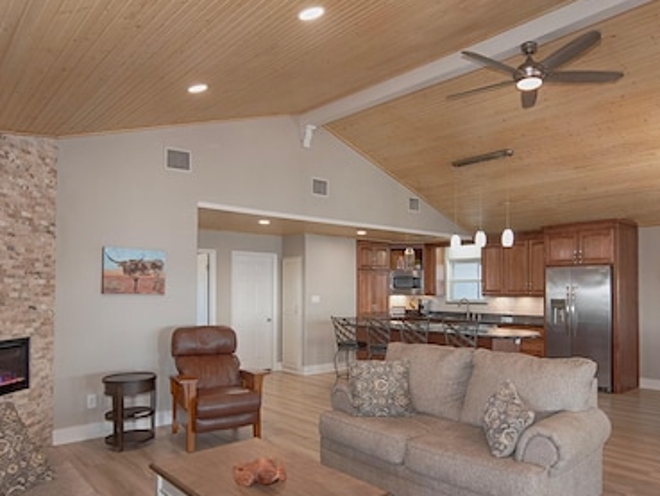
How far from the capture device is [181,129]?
5515mm

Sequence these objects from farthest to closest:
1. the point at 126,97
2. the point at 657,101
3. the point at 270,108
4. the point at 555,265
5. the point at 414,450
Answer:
the point at 555,265 → the point at 270,108 → the point at 657,101 → the point at 126,97 → the point at 414,450

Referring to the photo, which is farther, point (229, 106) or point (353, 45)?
point (229, 106)

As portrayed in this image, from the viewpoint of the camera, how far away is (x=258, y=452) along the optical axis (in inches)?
116

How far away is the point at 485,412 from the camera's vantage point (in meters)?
2.98

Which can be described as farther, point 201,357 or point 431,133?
point 431,133

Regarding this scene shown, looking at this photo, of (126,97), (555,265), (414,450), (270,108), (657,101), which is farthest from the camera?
(555,265)

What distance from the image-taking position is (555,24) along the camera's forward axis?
396 cm

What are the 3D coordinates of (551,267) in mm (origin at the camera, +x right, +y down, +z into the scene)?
(3332, 315, 7519)

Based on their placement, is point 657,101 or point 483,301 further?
point 483,301

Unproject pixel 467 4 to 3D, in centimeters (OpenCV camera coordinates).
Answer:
(95, -165, 361)

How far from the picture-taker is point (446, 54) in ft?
15.9

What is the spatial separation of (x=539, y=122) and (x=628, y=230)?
2.80 m

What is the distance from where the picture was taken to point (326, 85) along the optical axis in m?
5.15

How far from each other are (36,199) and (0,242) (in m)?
0.48

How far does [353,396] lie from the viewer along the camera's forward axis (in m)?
3.57

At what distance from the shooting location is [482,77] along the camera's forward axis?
5200 mm

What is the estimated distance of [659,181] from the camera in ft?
19.5

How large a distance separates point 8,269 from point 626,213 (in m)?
7.21

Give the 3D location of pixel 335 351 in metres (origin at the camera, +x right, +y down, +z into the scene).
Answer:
(0.11, 1.80, 8.57)

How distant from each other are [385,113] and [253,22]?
11.1ft

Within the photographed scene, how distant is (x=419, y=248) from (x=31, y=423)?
22.1 feet

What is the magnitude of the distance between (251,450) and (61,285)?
275 centimetres
